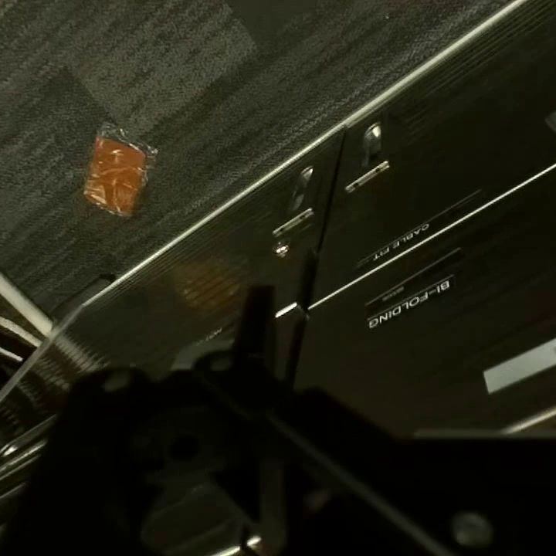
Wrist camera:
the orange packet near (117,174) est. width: 12.1 centimeters
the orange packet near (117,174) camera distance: 112.9 centimeters
